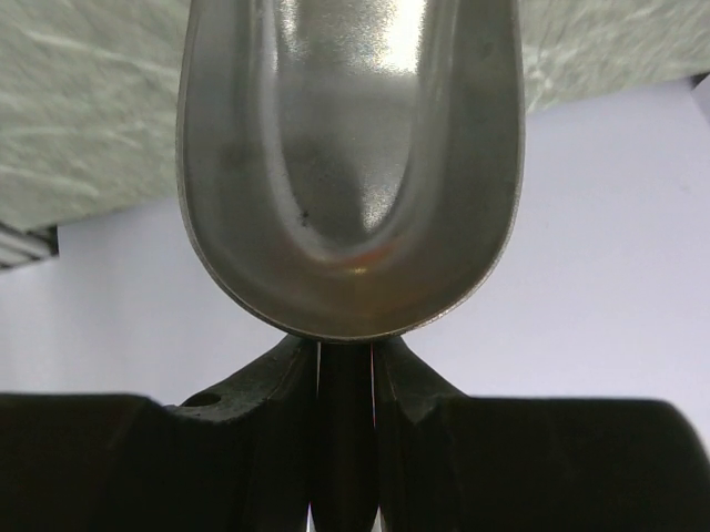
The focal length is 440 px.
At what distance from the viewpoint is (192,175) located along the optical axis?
0.340 ft

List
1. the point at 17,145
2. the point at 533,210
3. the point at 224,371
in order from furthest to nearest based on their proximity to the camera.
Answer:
the point at 533,210, the point at 224,371, the point at 17,145

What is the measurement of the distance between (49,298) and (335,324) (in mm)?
441

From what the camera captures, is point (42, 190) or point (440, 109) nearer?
point (440, 109)

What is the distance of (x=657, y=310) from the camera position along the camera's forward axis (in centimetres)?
42.6

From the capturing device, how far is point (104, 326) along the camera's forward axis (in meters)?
0.420

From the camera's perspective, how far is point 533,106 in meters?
0.422

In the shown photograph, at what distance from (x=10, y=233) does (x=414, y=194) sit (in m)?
0.413

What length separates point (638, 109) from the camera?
0.483m

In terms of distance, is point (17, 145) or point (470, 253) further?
point (17, 145)

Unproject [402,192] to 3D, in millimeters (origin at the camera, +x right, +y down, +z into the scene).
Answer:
(11, -21, 129)

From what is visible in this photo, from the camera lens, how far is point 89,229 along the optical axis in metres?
0.444

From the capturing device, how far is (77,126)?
0.279 m

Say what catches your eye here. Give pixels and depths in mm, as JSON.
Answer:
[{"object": "scoop", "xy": [350, 166], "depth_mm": 130}]

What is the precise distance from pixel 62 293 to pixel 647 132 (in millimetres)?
640

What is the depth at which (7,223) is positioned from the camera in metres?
0.363

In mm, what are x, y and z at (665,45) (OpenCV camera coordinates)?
(265, -192, 378)

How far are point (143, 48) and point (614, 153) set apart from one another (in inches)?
17.97
